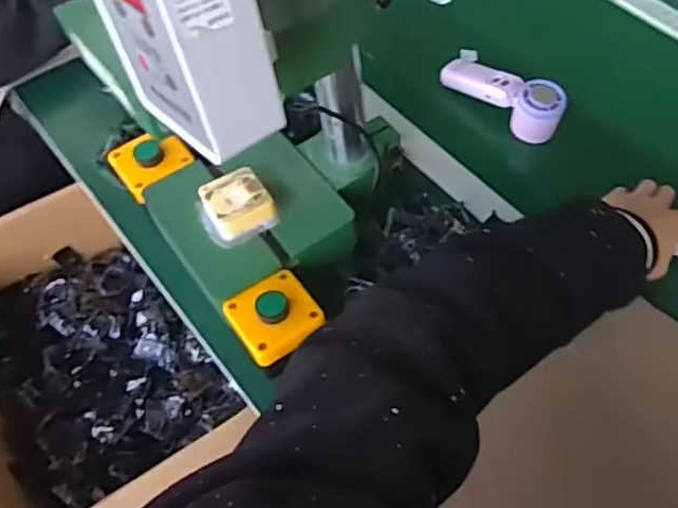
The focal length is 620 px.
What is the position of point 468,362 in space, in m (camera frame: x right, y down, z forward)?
(0.077, 0.063, 0.352)

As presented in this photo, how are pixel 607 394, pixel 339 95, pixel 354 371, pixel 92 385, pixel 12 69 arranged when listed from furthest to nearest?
pixel 92 385 → pixel 12 69 → pixel 339 95 → pixel 607 394 → pixel 354 371

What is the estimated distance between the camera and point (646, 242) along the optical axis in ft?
1.625

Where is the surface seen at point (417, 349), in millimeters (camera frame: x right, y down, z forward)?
(45, 52, 337)

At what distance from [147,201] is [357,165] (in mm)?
213

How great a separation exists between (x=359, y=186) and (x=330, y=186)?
3.1 cm

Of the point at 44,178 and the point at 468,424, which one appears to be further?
the point at 44,178

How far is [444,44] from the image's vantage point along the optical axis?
888mm

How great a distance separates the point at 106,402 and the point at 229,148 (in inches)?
25.62

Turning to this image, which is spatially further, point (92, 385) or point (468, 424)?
point (92, 385)

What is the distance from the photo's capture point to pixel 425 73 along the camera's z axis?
88.9cm

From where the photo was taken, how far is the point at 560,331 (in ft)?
1.437

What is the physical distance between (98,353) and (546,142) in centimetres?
69.7

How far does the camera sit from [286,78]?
448 mm

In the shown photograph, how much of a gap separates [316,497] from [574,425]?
0.346 metres

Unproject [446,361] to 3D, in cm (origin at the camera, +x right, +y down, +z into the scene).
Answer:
(6.2, 6.0, 34.3)

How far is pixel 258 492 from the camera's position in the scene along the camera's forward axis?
0.790 feet

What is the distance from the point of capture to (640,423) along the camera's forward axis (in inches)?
19.82

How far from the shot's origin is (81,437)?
0.878 meters

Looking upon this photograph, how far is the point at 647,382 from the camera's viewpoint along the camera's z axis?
0.510 metres

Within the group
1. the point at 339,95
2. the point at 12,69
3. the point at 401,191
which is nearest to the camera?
the point at 339,95

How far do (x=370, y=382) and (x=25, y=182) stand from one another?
37.54 inches

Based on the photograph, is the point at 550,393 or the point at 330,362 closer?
the point at 330,362
